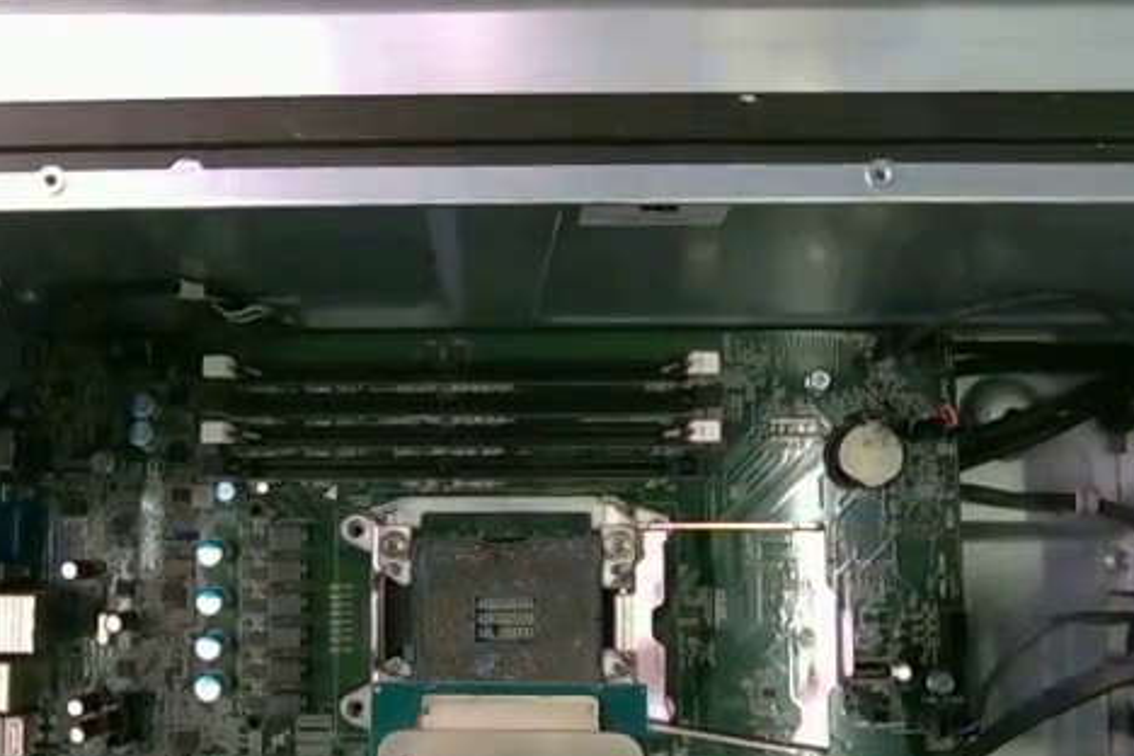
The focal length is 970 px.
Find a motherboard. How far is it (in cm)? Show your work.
Position in the image: (296, 517)
Edge pixels: (36, 625), (962, 631)
Size in the image = sqrt((962 - 36)^2 + (631 - 625)^2) = 926 px
Actual size: about 28.0 cm
Depth = focal length * actual size / size in the image = 970 * 28.0 / 926 = 29.3 cm
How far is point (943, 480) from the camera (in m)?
0.302
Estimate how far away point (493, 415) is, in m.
0.304
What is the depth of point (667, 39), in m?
0.327
